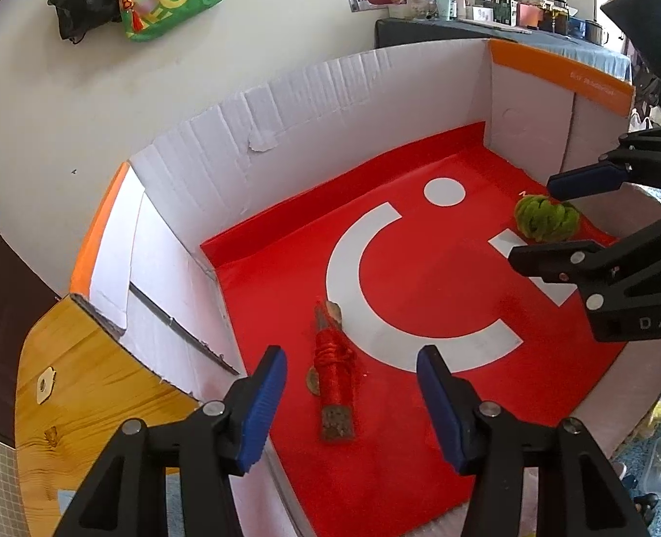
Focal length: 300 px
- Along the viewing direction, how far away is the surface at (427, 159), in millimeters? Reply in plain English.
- Relative to the camera, the surface at (427, 159) sits at a depth of 223 mm.
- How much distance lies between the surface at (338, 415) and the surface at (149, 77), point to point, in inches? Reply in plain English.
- The surface at (338, 415) and the surface at (149, 77) sit about 44.6 in from each other.
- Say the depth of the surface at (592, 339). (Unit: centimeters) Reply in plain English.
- The surface at (592, 339) is at a depth of 11.2 cm.
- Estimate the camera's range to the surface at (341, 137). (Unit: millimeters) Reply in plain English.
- In this image, the depth of the surface at (341, 137) is roughly 189 mm.
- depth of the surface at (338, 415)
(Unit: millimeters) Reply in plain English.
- The camera is separated from the surface at (338, 415) by 116 mm.
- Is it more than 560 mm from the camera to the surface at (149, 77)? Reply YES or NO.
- YES
